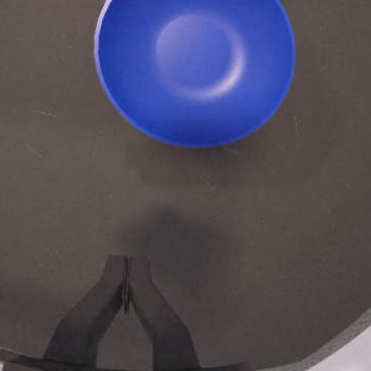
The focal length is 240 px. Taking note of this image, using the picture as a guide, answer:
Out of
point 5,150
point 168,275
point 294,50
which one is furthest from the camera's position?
point 168,275

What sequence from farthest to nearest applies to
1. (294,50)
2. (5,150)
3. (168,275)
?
1. (168,275)
2. (5,150)
3. (294,50)

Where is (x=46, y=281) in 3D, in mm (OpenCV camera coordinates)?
(-215, 154, 312)

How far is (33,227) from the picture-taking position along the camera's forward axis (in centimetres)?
25.5

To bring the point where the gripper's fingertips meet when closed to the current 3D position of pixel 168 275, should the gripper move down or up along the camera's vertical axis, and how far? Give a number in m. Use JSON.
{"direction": "down", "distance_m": 0.082}

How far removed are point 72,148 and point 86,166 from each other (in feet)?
0.079

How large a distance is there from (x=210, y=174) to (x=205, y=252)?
0.371 ft

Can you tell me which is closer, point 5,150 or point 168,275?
point 5,150

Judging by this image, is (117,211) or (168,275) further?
(168,275)

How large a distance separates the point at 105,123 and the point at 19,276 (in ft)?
0.982

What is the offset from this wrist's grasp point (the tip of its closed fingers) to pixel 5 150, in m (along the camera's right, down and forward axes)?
(-0.157, -0.083, 0.077)

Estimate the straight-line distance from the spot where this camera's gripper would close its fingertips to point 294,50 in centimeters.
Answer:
19.0

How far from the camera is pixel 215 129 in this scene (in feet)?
0.635

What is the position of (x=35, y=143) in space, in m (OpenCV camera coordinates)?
(-0.147, -0.042, 0.203)

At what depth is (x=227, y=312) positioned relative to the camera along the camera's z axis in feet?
1.318

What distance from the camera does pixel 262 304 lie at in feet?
1.325

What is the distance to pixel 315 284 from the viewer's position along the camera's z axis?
40.0cm

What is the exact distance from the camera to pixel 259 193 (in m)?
0.266

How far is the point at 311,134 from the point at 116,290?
0.790ft

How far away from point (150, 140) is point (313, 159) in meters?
0.185

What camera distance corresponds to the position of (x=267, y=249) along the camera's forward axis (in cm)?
31.9

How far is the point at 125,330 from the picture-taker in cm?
40.7

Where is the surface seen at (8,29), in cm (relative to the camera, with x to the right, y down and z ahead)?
(-15.3, -14.3, 14.2)

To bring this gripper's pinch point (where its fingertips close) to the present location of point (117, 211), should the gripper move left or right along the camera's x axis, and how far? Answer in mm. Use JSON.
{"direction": "left", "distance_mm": 45}

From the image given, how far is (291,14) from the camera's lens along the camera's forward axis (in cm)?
17.0

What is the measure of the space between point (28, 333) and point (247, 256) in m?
0.541
